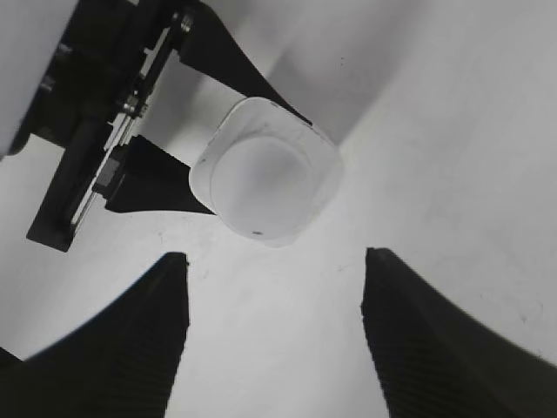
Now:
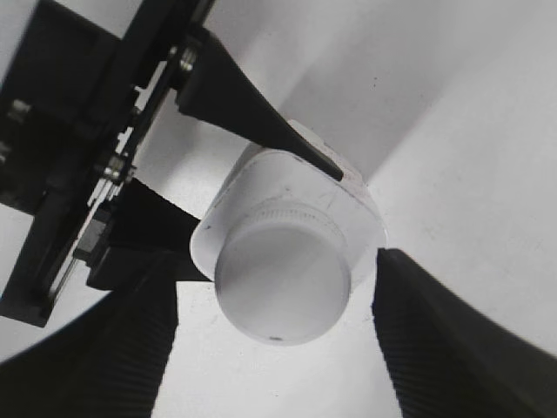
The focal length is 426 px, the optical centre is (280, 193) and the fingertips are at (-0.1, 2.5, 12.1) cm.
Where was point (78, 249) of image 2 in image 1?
[97, 184]
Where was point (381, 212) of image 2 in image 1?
[347, 167]
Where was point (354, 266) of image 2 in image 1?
[320, 186]
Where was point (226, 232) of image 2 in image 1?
[218, 156]
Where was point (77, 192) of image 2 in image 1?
[100, 126]
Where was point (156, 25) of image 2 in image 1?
out of view
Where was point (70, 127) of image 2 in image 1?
[101, 65]
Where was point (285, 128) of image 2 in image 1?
[263, 80]
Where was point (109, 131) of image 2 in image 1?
[128, 76]
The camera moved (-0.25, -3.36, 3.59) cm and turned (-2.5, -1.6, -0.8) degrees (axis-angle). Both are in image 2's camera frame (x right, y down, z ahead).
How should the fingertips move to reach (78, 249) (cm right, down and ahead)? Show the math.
In image 1: (97, 184)
Lens distortion: small
Corrected for the turn = (97, 184) rotated by (2.5, 1.6, 0.8) degrees = (111, 163)
Parallax in y = 163 - 249 = -86 px
Pixels from centre = 163 - 193 = -30 px
Depth = (focal length × move down - pixels from centre × move ahead) / parallax = (426 × (-3.36) - (-30) × 3.59) / (-86) = (-1431.36 - (-107.7)) / (-86) = -1323.66 / (-86) = 15.4 cm
Right of the camera = (x - centre x) × depth / focal length = (78 - 280) × 15.4 / 426 = -7.3 cm
Down from the camera = (y - centre y) × depth / focal length = (249 - 193) × 15.4 / 426 = 2.0 cm
Offset = (right, down, depth) - fingertips = (-7.3, 2.0, 15.4) - (-0.1, 2.5, 12.1) = (-7.2, -0.5, 3.3) cm
Between the fingers? no
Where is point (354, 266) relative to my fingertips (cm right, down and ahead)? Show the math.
In image 1: (320, 186)
Lens distortion: small
Corrected for the turn = (320, 186) rotated by (2.5, 1.6, 0.8) degrees = (332, 168)
Parallax in y = 168 - 266 = -98 px
Pixels from centre = 168 - 193 = -25 px
Depth = (focal length × move down - pixels from centre × move ahead) / parallax = (426 × (-3.36) - (-25) × 3.59) / (-98) = (-1431.36 - (-89.75)) / (-98) = -1341.61 / (-98) = 13.7 cm
Right of the camera = (x - centre x) × depth / focal length = (354 - 280) × 13.7 / 426 = 2.4 cm
Down from the camera = (y - centre y) × depth / focal length = (266 - 193) × 13.7 / 426 = 2.3 cm
Offset = (right, down, depth) - fingertips = (2.4, 2.3, 13.7) - (-0.1, 2.5, 12.1) = (2.5, -0.2, 1.6) cm
Between the fingers? maybe
